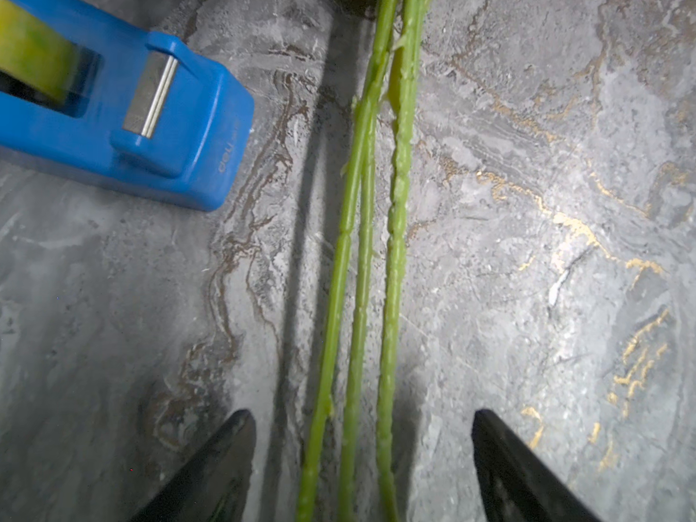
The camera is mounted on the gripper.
In the plane at right angles to the fingers, the tool must move to align with the tape by 0.098 m to the left and 0.089 m up.
